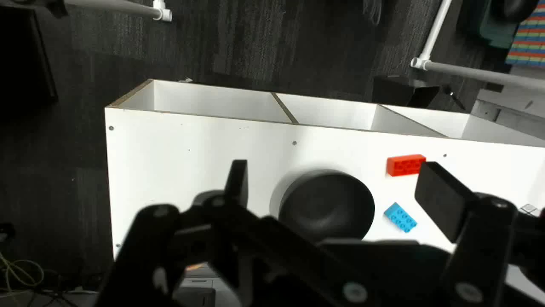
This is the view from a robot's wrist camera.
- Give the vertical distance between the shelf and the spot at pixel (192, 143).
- around 0.0 cm
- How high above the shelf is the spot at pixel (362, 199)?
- around 3.9 cm
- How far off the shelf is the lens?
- around 51.2 cm
